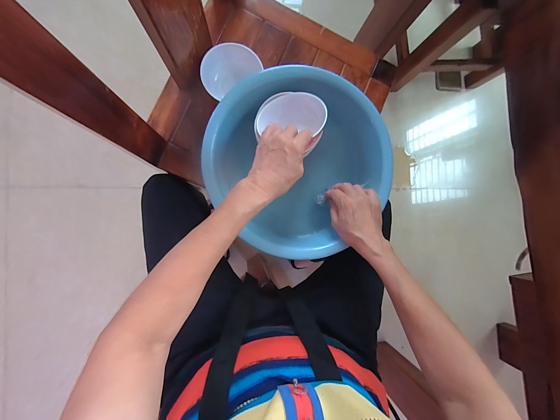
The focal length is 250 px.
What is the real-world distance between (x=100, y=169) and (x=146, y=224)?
530 mm

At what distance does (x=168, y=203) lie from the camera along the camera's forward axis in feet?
1.644

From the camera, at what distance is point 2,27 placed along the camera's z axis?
0.186m

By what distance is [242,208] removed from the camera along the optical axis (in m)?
0.309

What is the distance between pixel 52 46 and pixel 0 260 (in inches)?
38.80

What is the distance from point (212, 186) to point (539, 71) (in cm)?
45.3

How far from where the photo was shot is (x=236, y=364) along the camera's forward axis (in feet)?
1.028

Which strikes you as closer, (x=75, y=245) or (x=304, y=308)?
(x=304, y=308)

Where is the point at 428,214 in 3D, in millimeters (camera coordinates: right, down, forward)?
(624, 17, 1044)

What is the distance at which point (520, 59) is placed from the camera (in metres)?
0.323

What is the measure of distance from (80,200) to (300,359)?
0.908 metres

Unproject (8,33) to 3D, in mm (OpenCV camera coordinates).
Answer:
(-208, -136, 191)

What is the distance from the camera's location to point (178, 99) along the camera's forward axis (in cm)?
50.3

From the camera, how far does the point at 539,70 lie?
301 millimetres

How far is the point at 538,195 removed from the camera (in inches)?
12.25

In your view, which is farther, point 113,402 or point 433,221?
point 433,221

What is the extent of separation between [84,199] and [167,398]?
77.2 cm

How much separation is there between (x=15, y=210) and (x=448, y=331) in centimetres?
119.5

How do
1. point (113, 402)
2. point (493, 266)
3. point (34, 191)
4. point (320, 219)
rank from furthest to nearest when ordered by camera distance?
1. point (493, 266)
2. point (34, 191)
3. point (320, 219)
4. point (113, 402)

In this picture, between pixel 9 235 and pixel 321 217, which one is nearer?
pixel 321 217

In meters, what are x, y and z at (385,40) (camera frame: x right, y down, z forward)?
(0.350, -0.563, 0.829)

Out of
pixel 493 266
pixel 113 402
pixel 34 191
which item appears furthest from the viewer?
pixel 493 266

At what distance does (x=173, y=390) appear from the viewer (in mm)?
352
